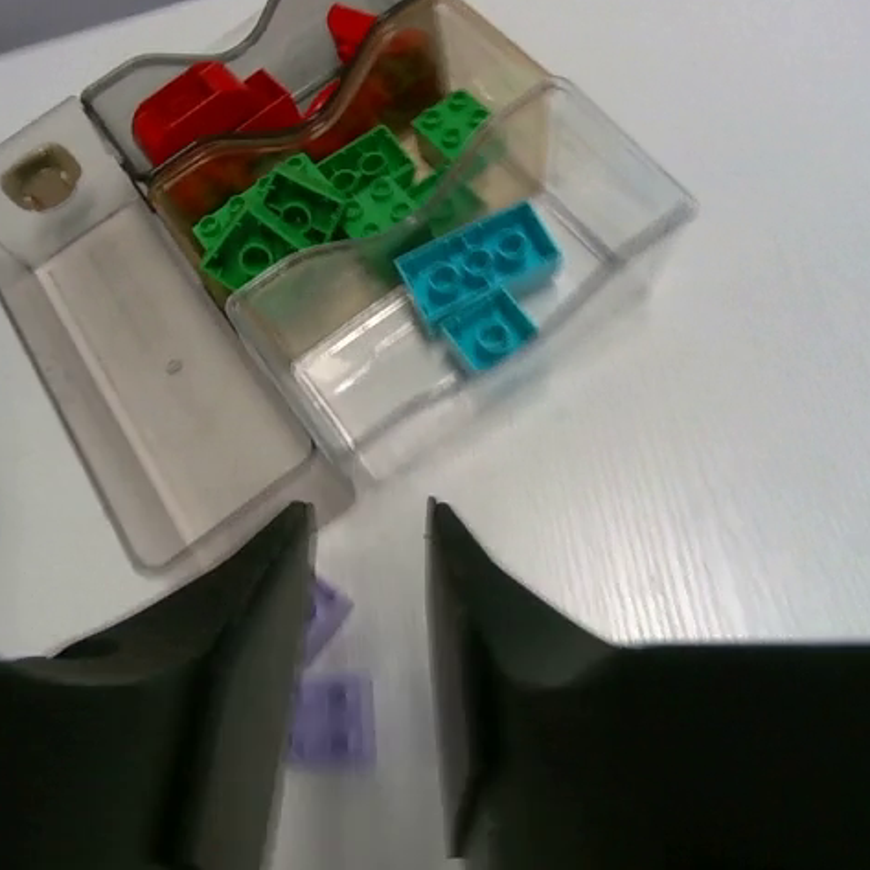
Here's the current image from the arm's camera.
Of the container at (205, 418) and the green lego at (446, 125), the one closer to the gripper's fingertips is the container.
